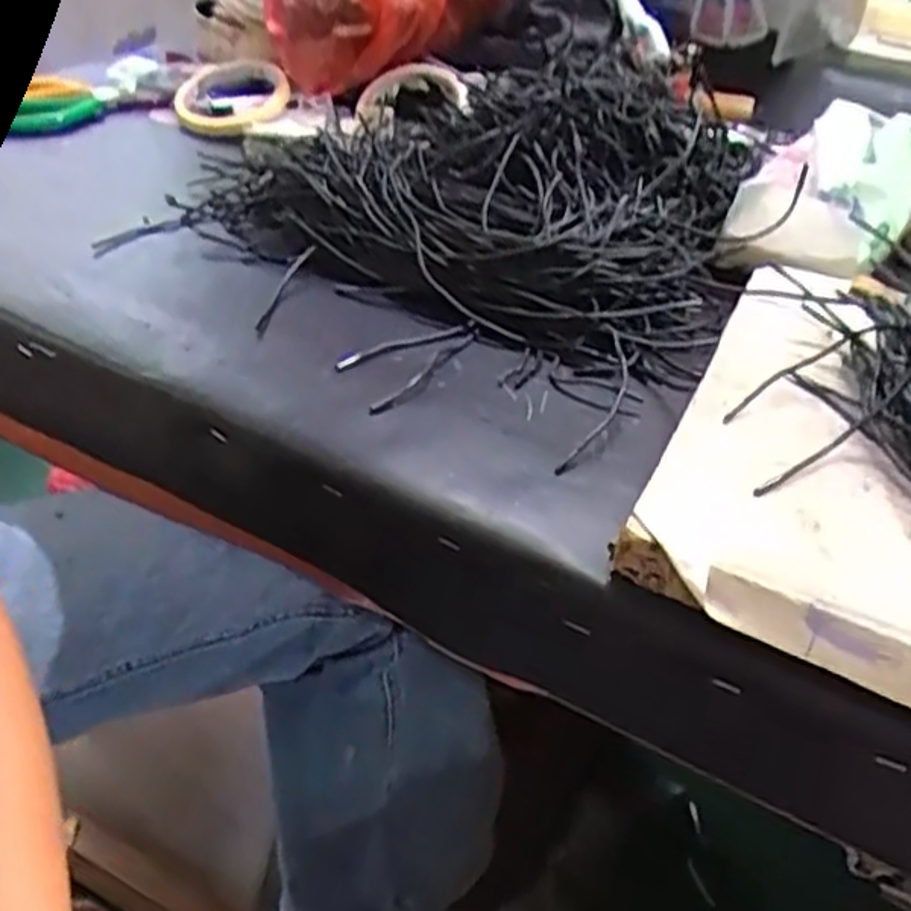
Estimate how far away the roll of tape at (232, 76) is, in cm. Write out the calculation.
Endpoints: (173, 108), (290, 90)
Actual size: about 10.1 cm
Size in pixels = sqrt((290 - 173)^2 + (108 - 90)^2) = 118 px
Focal length: about 920 px
Distance = focal length * actual size / size in pixels = 920 * 10.1 / 118 = 78.7 cm
